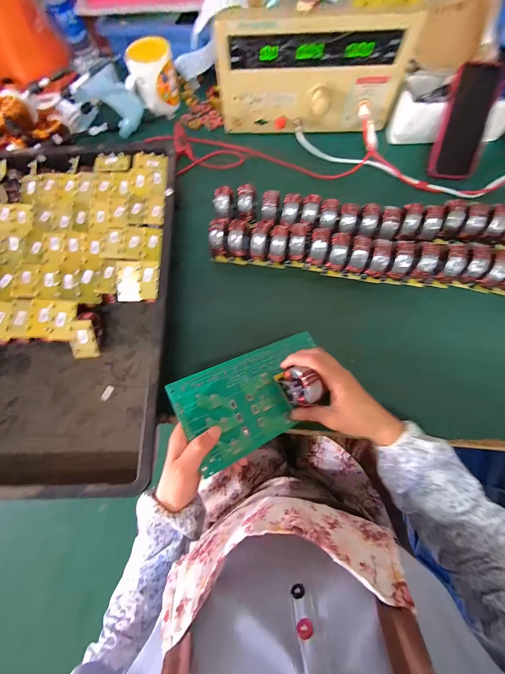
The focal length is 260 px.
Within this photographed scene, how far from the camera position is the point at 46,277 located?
0.397m

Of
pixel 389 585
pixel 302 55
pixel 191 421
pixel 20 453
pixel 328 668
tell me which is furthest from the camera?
pixel 302 55

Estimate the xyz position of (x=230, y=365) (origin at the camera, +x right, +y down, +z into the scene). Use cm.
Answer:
(-3.0, 3.9, 35.1)

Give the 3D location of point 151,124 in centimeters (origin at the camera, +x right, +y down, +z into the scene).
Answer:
(-21.7, -45.8, 55.9)

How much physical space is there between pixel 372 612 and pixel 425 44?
35.77 inches

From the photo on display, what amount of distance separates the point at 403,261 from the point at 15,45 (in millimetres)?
831

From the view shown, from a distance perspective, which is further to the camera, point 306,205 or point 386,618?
point 306,205

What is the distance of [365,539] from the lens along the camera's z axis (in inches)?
9.33

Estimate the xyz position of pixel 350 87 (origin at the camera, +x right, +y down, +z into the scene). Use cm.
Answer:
(17.5, -44.2, 45.9)

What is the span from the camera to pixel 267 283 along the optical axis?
531 millimetres

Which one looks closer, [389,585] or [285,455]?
[389,585]

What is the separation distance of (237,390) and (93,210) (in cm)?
37.1

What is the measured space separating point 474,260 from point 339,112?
1.225 ft

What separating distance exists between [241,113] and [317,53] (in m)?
0.157

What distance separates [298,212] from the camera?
0.428 meters

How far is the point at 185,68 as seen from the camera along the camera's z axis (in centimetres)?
56.9

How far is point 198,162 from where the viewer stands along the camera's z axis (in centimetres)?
52.8

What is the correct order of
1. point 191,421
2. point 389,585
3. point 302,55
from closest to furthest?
point 389,585 < point 191,421 < point 302,55

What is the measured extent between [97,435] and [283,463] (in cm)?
33.5

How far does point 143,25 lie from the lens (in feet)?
1.956

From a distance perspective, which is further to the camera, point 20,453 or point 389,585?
point 20,453

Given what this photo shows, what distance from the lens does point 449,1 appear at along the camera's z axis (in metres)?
0.486

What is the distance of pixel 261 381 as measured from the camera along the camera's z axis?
35.4cm
